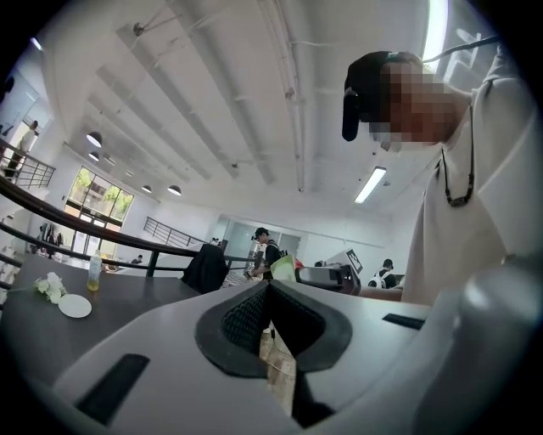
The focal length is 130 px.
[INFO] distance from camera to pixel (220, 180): 5.01 m
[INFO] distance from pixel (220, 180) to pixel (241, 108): 3.34 m
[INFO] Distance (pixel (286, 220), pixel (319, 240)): 1.14 m
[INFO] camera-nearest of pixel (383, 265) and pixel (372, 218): pixel (383, 265)
